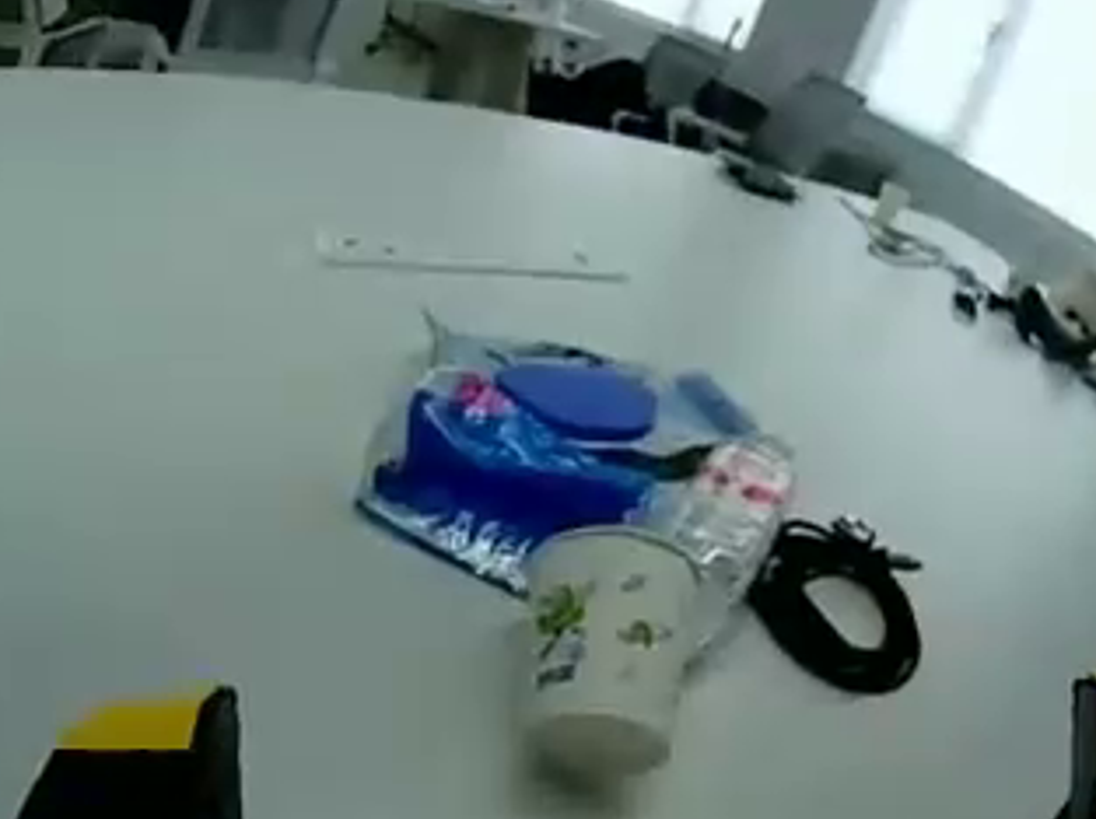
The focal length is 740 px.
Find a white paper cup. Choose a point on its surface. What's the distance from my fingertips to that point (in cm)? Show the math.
Where the fingertips would meet: at (620, 666), depth ≈ 12.4 cm
White paper cup: at (611, 586), depth ≈ 27.1 cm
Forward = object depth - fingertip depth = 27.1 - 12.4 = 14.7 cm
Right of the fingertips ≈ -0.6 cm
Down from the fingertips ≈ 2.7 cm
Straight-line distance = √(forward² + right² + down²) = √(14.7² + (-0.6)² + 2.7²) = 15.0 cm
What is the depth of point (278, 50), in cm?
169.8
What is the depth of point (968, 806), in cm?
29.5
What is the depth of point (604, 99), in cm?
269.0
